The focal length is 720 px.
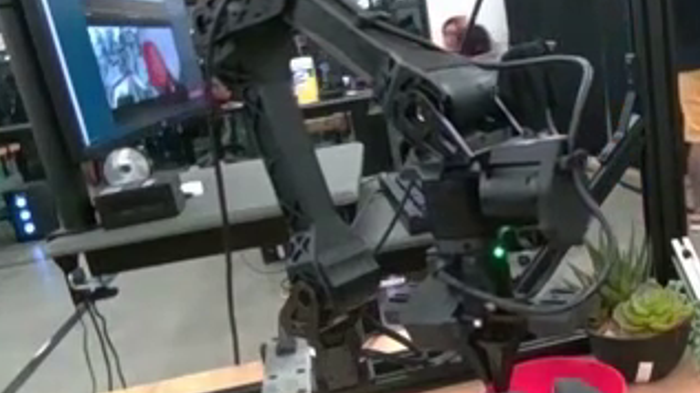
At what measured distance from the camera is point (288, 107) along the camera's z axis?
703mm

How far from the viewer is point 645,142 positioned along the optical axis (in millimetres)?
683

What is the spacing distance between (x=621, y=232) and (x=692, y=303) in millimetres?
102

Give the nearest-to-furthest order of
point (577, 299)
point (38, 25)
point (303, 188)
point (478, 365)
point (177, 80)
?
1. point (577, 299)
2. point (478, 365)
3. point (303, 188)
4. point (38, 25)
5. point (177, 80)

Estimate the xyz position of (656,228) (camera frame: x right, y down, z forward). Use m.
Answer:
(0.314, 0.031, 0.697)

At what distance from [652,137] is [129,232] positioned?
2.454ft

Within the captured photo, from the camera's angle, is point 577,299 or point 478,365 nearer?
point 577,299

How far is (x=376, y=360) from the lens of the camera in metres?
0.75

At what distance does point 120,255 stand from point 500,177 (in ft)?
2.42

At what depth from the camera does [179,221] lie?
1.09m

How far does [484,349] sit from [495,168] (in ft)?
0.52

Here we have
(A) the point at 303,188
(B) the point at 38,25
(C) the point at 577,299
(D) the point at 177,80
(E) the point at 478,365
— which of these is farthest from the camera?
(D) the point at 177,80

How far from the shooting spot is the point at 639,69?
681 millimetres

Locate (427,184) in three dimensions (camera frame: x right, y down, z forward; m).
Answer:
(0.060, -0.009, 0.544)

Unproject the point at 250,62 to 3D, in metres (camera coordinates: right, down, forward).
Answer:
(-0.086, -0.119, 0.686)

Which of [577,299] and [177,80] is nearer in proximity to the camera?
[577,299]

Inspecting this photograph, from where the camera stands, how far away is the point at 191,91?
1512 mm

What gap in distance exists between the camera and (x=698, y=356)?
25.01 inches

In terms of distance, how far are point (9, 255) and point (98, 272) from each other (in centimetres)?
490.3

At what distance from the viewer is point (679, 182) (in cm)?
68.9

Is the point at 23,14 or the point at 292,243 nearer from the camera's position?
the point at 292,243

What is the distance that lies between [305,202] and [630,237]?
0.33 m

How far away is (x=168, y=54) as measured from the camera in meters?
1.42
